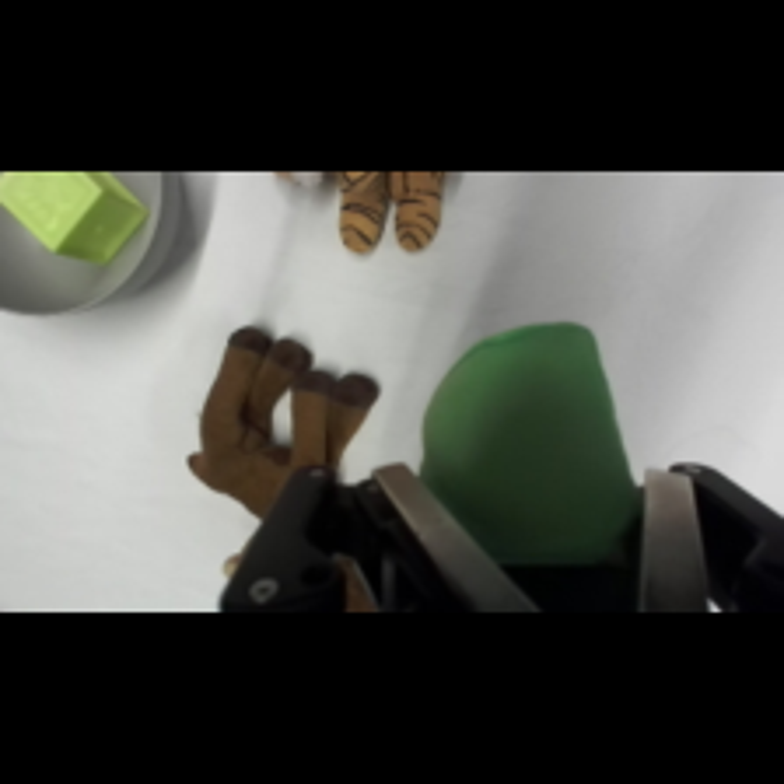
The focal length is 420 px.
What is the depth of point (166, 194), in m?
0.271
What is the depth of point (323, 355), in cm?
33.3
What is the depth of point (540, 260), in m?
0.316
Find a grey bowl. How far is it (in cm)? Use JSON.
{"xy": [33, 281], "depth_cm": 31.8}
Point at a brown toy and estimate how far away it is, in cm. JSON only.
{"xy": [239, 460], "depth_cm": 29.3}
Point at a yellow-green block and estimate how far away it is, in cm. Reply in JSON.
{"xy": [89, 215], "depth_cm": 27.9}
